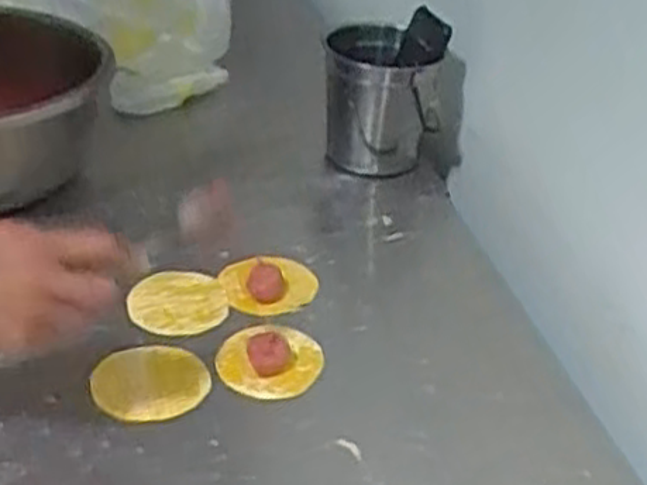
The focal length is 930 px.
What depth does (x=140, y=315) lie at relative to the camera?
772 mm

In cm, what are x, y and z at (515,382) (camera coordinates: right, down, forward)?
(14.9, 11.0, 71.6)

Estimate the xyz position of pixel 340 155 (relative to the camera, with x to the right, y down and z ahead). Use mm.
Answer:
(18, -89, 955)

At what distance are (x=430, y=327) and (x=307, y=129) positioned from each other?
1.067 ft

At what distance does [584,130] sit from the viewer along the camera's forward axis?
830mm

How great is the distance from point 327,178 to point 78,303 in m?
0.417

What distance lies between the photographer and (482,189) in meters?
0.895

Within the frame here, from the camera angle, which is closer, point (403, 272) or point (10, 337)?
point (10, 337)

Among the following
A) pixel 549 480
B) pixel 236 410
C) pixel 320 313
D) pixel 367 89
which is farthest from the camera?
pixel 367 89

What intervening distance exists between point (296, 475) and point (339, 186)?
39.6 cm

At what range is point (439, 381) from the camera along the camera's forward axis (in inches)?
28.37

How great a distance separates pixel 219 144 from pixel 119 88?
0.122 m

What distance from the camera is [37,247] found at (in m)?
0.596

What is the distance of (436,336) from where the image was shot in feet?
2.481

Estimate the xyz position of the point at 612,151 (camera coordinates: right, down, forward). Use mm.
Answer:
(251, -79, 790)

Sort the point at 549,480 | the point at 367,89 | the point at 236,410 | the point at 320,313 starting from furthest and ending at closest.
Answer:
the point at 367,89, the point at 320,313, the point at 236,410, the point at 549,480

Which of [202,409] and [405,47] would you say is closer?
[202,409]

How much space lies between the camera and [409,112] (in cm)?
93.0

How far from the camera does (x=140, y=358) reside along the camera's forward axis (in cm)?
71.8

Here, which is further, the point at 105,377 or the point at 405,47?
the point at 405,47

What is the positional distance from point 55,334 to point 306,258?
0.836 ft

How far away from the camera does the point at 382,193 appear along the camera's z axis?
0.945 m

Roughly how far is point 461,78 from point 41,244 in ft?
1.674
